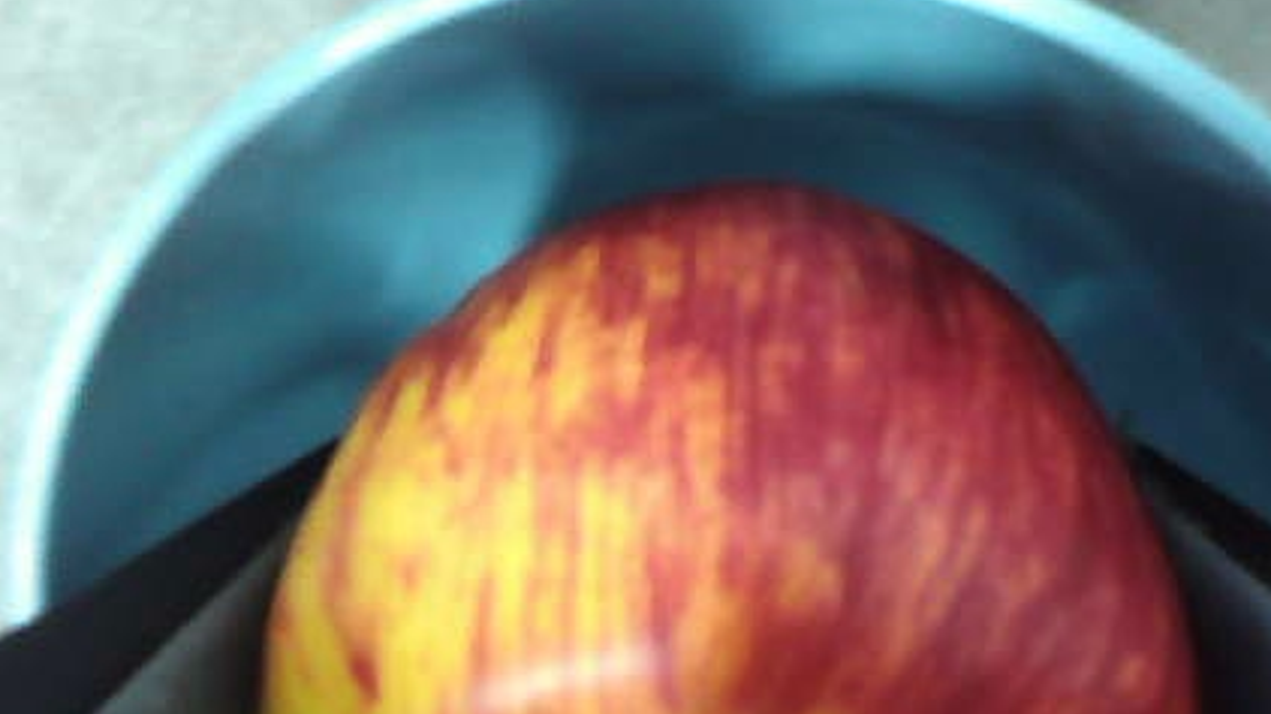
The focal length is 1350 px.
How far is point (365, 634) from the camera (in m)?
0.09
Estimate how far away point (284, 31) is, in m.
0.16
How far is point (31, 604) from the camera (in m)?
0.11
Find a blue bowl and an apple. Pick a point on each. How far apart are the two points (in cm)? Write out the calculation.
Blue bowl: at (1233, 299), depth ≈ 13.0 cm
Apple: at (742, 519), depth ≈ 8.3 cm
Difference in the image plane ≈ 4.8 cm
Depth difference = 13.0 - 8.3 = 4.7 cm
Distance = sqrt(difference in the image plane^2 + depth difference^2) = sqrt(4.8^2 + 4.7^2) = 6.7 cm
